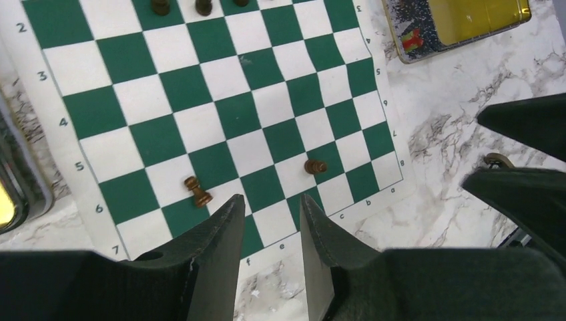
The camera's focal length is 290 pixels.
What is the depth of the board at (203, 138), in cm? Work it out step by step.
Physical size ≈ 34.8 cm
Edges: (47, 138), (402, 138)
Size in pixels = 402 - 47 = 355 px
Distance = focal length × physical size / size in pixels = 290 × 34.8 / 355 = 28.4 cm
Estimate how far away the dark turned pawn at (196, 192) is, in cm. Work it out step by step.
Physical size ≈ 2.7 cm
Edges: (186, 180), (206, 203)
Size in pixels = √((206 - 186)² + (203 - 180)²) = 30 px
Distance = focal length × physical size / size in pixels = 290 × 2.7 / 30 = 26.1 cm
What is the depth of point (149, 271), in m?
0.04
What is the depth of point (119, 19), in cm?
23.9
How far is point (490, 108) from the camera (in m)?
0.18
